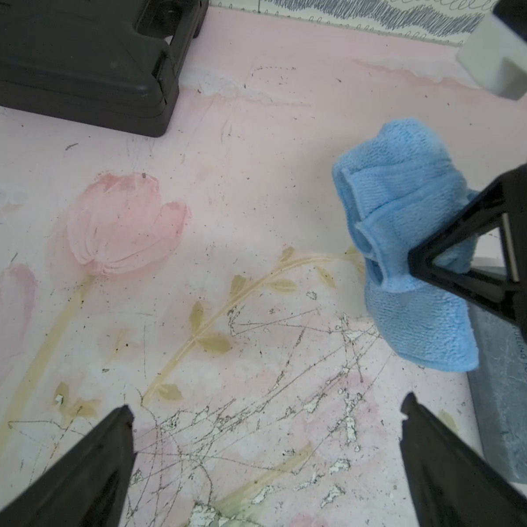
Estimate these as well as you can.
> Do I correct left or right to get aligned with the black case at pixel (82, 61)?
left
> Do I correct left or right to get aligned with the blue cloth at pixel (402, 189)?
right
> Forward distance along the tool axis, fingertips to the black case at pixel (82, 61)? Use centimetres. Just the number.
25.4
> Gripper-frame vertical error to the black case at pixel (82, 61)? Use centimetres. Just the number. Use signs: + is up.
11.6
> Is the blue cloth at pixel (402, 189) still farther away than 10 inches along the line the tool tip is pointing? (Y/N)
N
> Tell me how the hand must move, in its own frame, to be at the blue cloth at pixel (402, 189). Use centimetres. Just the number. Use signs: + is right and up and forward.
[8.5, 3.9, 12.6]
